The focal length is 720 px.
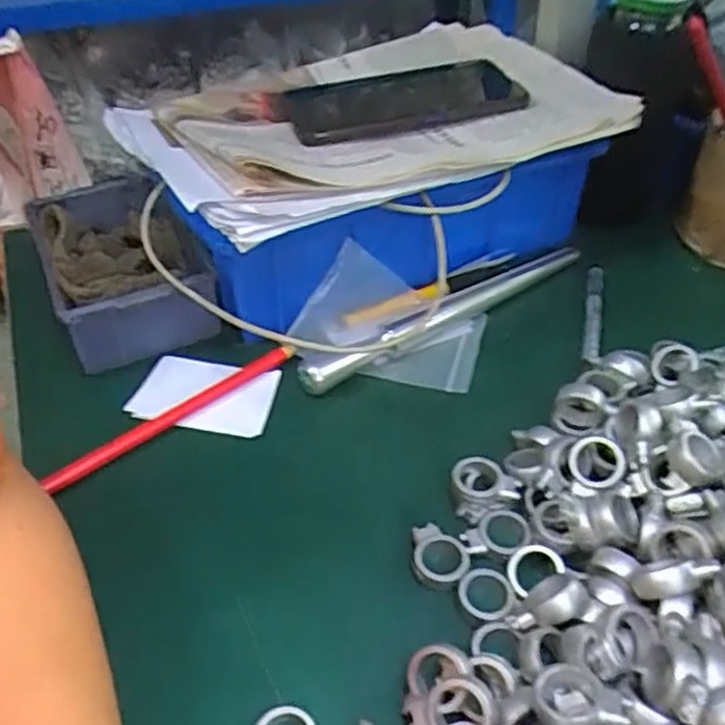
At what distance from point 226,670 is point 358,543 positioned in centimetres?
9.0

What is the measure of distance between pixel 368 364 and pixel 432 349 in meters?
0.05

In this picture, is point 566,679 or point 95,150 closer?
point 566,679

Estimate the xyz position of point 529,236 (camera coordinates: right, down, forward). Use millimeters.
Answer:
(118, -89, 509)

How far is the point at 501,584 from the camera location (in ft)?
1.09

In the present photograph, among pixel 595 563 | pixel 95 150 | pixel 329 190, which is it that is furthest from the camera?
pixel 95 150

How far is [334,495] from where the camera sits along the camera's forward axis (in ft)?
1.29

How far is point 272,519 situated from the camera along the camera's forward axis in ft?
1.27

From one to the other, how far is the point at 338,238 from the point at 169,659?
25.4cm

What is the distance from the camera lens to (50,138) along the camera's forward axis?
1832 millimetres

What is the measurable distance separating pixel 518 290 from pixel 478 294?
0.112 feet

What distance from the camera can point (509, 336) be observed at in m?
0.47

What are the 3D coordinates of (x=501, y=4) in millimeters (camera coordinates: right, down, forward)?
(329, -850, 1707)

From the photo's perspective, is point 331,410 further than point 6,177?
No

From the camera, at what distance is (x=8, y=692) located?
211 millimetres

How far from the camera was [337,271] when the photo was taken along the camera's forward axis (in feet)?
1.50

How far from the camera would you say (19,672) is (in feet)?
0.71

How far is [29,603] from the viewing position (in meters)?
0.24

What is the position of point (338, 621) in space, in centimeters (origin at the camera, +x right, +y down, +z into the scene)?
(-1.1, 11.9, 32.9)

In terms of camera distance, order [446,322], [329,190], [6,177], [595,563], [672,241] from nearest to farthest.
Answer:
[595,563]
[329,190]
[446,322]
[672,241]
[6,177]

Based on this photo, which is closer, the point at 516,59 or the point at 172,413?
the point at 172,413

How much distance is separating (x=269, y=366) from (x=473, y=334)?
13.4cm

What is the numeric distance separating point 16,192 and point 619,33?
1.93m
